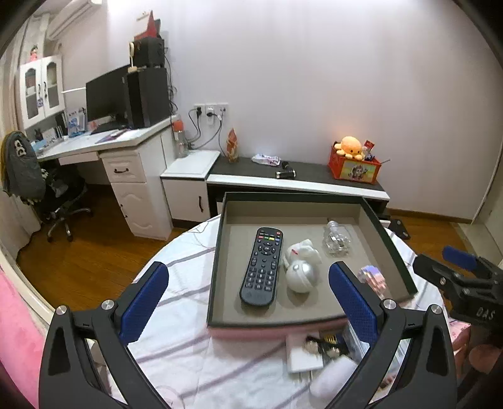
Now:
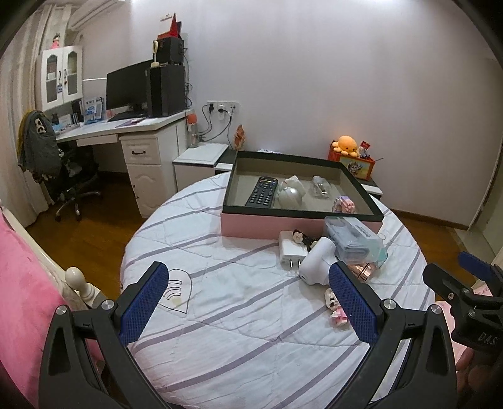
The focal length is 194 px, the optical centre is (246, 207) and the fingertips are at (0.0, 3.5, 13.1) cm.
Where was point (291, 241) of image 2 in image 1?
[303, 349]
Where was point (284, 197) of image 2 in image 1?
[294, 280]
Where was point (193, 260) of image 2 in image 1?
[181, 376]
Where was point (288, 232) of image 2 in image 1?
[299, 336]
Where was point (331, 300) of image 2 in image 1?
out of view
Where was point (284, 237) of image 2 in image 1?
[294, 344]
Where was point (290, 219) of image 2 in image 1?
[300, 326]
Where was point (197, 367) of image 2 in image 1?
out of view
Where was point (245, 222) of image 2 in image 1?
[241, 333]
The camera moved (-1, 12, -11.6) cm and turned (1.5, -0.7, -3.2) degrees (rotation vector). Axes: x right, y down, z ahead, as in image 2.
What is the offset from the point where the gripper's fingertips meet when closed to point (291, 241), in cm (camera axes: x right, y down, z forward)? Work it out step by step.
Same point in image 1: (303, 349)
Lens distortion: too large to triangulate
Depth ≈ 28.2 cm
Right of the camera ≈ 6.7 cm
Down from the camera ≈ 5.1 cm
From the fingertips = (right, down, depth) - fingertips = (6.7, 5.1, 28.2) - (0.0, 3.5, 13.1) = (6.7, 1.6, 15.1) cm
Between the fingers? no
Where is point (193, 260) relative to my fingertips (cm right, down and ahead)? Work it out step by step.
Same point in image 1: (181, 376)
Lens distortion: too large to triangulate
Depth ≈ 26.3 cm
Right of the camera ≈ -7.6 cm
Down from the camera ≈ 7.7 cm
From the fingertips = (right, down, depth) - fingertips = (-7.6, 7.7, 26.3) - (0.0, 3.5, 13.1) = (-7.6, 4.2, 13.2) cm
Between the fingers? no
